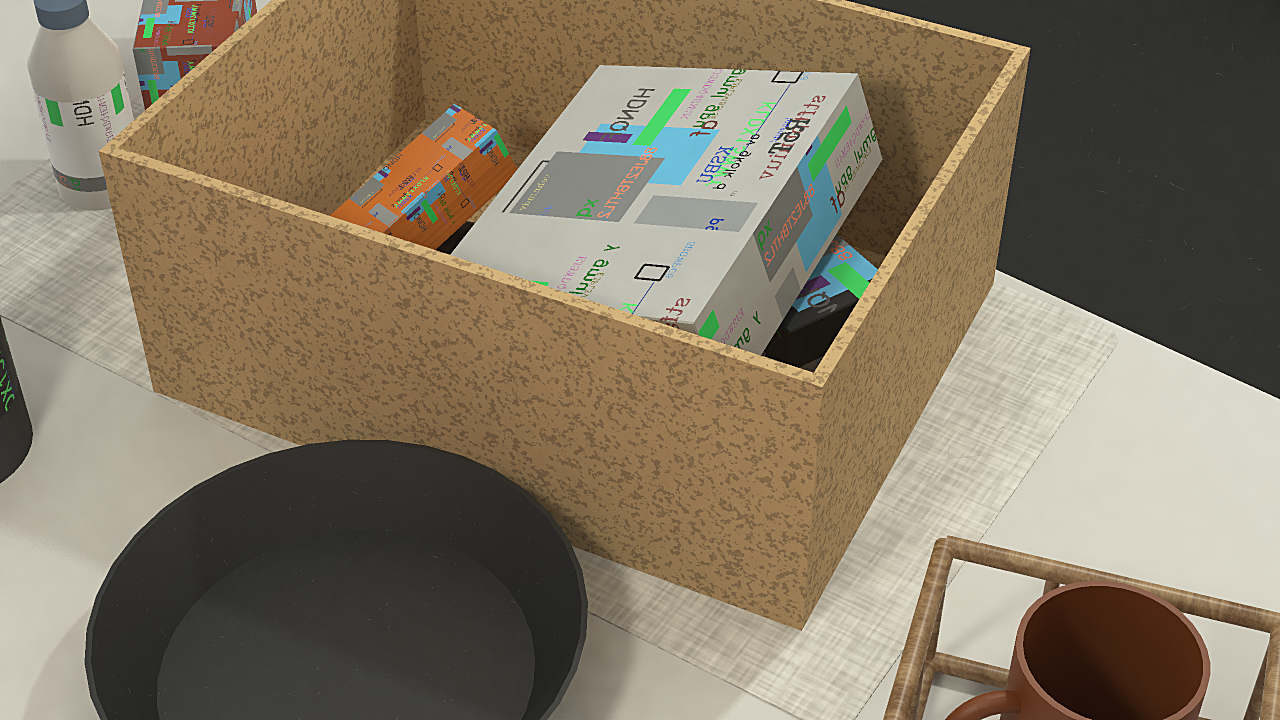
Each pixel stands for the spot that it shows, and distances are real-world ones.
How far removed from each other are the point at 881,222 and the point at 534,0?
0.25 m

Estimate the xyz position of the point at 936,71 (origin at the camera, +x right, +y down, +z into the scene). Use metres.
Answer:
(0.166, -0.162, 1.121)

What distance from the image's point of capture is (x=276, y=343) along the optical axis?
1058 mm

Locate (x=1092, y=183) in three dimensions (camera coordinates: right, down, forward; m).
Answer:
(0.597, -0.233, 2.636)

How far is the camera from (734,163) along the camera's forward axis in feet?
3.45

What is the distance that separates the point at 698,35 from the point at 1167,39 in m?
1.87

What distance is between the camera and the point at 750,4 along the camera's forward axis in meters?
1.15

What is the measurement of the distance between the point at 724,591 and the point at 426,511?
0.535 feet

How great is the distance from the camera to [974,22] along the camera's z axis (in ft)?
9.57

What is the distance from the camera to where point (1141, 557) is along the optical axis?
104.7 centimetres

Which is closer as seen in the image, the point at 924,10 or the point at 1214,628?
the point at 1214,628

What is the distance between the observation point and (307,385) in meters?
1.07

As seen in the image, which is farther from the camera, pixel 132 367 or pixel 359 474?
pixel 132 367

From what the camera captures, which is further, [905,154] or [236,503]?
[905,154]

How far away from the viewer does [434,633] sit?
1.00 metres

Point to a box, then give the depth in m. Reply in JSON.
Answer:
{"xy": [686, 195], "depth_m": 1.042}

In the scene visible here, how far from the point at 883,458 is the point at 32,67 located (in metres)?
0.56

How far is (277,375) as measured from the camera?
1075 millimetres
